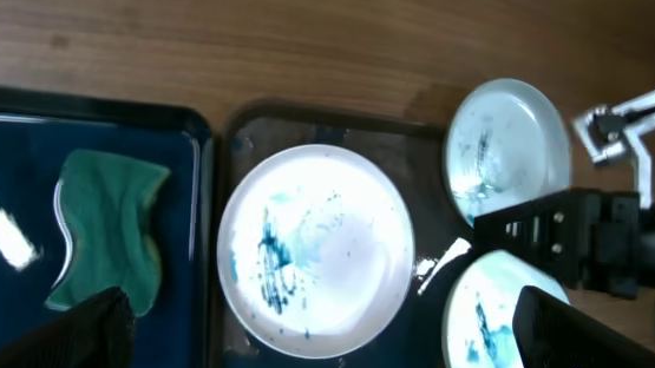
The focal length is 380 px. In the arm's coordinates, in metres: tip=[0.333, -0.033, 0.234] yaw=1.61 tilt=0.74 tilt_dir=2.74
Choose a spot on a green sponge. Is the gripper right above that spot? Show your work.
Green sponge: at (109, 184)
Spot straight below the gripper: (219, 266)
Offset right in the image ≈ -0.082 m
Offset up in the image ≈ 0.058 m
Image right, in the arm's axes = (cos(yaw), sin(yaw)) = (cos(1.61), sin(1.61)) = (-0.039, 0.999)
Image up, in the arm's axes = (-sin(yaw), cos(yaw)) = (-0.999, -0.039)
Move = offset right × image right + offset up × image up = -0.082 × (-0.039, 0.999) + 0.058 × (-0.999, -0.039) = (-0.055, -0.084) m
Target = tip + move = (0.333, -0.033) + (-0.055, -0.084) = (0.278, -0.117) m
Distance to move = √((-0.055)² + (-0.084)²) = 0.100 m
Lined up (within 0.02 m)? 0.100 ≥ 0.02, so no
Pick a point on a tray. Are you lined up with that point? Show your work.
Tray: at (274, 125)
Spot straight below the gripper: (219, 266)
Offset right in the image ≈ 0.045 m
Offset up in the image ≈ 0.127 m
Image right, in the arm's axes = (cos(yaw), sin(yaw)) = (cos(1.61), sin(1.61)) = (-0.039, 0.999)
Image up, in the arm's axes = (-sin(yaw), cos(yaw)) = (-0.999, -0.039)
Move = offset right × image right + offset up × image up = 0.045 × (-0.039, 0.999) + 0.127 × (-0.999, -0.039) = (-0.129, 0.040) m
Target = tip + move = (0.333, -0.033) + (-0.129, 0.040) = (0.204, 0.007) m
Distance to move = √((-0.129)² + 0.040²) = 0.135 m
Lined up (within 0.02 m)? 0.135 ≥ 0.02, so no
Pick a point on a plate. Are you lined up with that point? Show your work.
Plate: at (316, 253)
Spot straight below the gripper: (219, 266)
Offset right in the image ≈ 0.089 m
Offset up in the image ≈ 0.011 m
Image right, in the arm's axes = (cos(yaw), sin(yaw)) = (cos(1.61), sin(1.61)) = (-0.039, 0.999)
Image up, in the arm's axes = (-sin(yaw), cos(yaw)) = (-0.999, -0.039)
Move = offset right × image right + offset up × image up = 0.089 × (-0.039, 0.999) + 0.011 × (-0.999, -0.039) = (-0.014, 0.088) m
Target = tip + move = (0.333, -0.033) + (-0.014, 0.088) = (0.319, 0.055) m
Distance to move = √((-0.014)² + 0.088²) = 0.089 m
Lined up (within 0.02 m)? 0.089 ≥ 0.02, so no
